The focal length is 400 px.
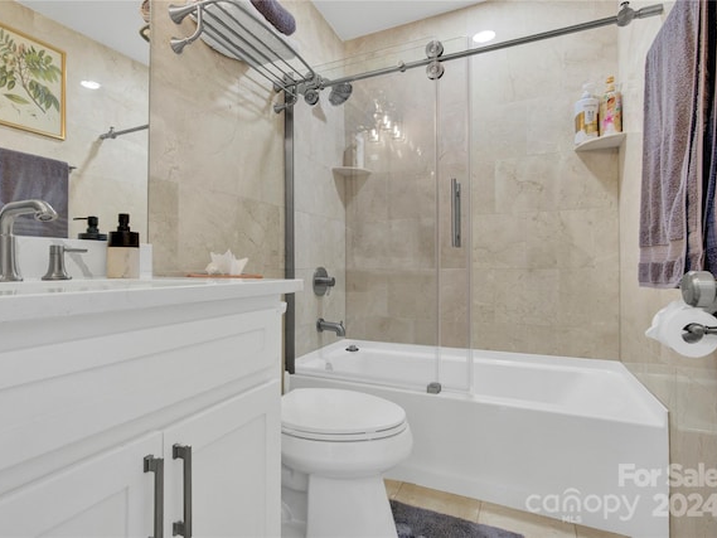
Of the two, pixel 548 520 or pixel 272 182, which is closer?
pixel 548 520

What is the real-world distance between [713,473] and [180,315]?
4.41 ft

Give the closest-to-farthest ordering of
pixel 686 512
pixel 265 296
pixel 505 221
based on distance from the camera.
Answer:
1. pixel 265 296
2. pixel 686 512
3. pixel 505 221

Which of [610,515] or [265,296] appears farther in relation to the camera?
[610,515]

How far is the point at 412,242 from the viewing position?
2093 mm

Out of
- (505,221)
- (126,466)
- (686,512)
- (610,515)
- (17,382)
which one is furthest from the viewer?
(505,221)

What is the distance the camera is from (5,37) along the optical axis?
867 millimetres

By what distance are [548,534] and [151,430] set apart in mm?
1482

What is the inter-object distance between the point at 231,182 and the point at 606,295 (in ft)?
6.36

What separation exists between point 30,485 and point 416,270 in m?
1.78

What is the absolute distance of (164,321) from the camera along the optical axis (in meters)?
0.63

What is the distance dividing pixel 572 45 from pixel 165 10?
200cm

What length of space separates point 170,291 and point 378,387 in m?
1.42

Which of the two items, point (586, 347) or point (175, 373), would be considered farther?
point (586, 347)

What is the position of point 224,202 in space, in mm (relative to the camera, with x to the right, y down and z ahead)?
(-549, -274, 1604)

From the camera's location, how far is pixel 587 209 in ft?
6.96

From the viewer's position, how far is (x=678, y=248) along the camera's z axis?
1.08 meters

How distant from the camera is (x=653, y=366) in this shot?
1.59 meters

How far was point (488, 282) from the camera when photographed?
7.64 ft

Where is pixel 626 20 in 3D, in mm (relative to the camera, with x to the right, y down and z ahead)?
(1045, -969, 1580)

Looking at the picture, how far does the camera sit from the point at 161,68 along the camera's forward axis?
1285 mm

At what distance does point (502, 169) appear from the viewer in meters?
2.30

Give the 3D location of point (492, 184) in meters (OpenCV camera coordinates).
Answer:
(0.77, -0.49, 2.32)
